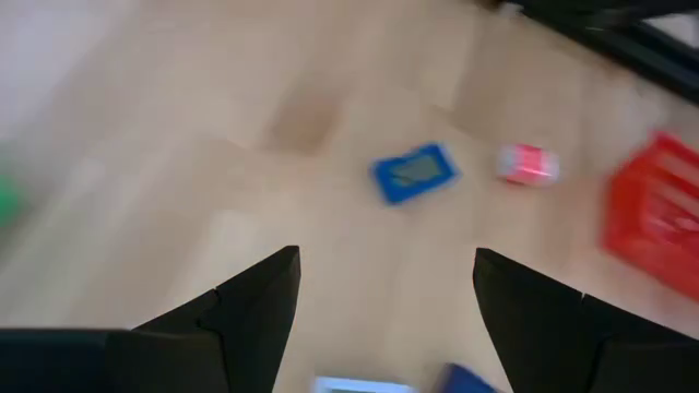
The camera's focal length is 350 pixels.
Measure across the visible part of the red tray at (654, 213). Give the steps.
Real size ≈ 12.5 cm
Edges: (650, 140), (650, 275)
Size in the image = 275 - 140 = 135 px
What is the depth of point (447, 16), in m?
0.384
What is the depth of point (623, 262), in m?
0.328
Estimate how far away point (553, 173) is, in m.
0.345
